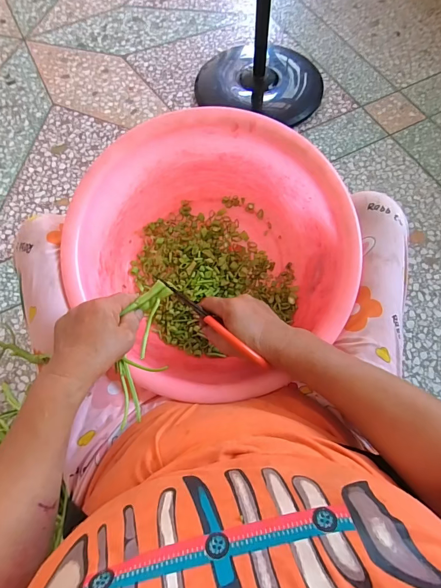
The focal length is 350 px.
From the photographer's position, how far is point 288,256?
0.549 metres

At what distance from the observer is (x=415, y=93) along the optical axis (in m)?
1.151

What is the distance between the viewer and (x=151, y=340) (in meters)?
0.504

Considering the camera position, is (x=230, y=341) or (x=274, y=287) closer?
(x=230, y=341)

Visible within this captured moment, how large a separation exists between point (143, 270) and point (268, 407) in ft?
0.932

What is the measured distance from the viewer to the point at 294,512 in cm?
20.5

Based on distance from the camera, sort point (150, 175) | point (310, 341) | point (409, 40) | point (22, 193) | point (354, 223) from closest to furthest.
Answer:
point (310, 341)
point (354, 223)
point (150, 175)
point (22, 193)
point (409, 40)

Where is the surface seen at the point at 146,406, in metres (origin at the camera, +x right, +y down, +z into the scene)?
(-0.089, 0.136, 0.418)

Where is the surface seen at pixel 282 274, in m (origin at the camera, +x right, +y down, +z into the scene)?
(0.097, -0.030, 0.539)

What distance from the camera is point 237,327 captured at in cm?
39.2

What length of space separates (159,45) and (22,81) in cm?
53.4

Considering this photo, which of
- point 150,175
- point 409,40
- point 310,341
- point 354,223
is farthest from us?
point 409,40

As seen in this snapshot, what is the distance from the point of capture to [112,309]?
0.367m

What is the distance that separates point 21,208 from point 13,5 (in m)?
1.155

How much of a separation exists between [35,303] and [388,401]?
406 millimetres

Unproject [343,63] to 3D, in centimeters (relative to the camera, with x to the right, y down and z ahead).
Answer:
(44.0, -82.1, 123.6)

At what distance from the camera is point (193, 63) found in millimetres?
1281

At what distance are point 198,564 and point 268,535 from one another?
1.64 inches

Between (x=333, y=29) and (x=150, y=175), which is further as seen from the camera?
(x=333, y=29)

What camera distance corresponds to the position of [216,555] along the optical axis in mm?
191

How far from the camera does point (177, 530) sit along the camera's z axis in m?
0.205

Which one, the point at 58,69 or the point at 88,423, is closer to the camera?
the point at 88,423

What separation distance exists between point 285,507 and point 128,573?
3.68 inches
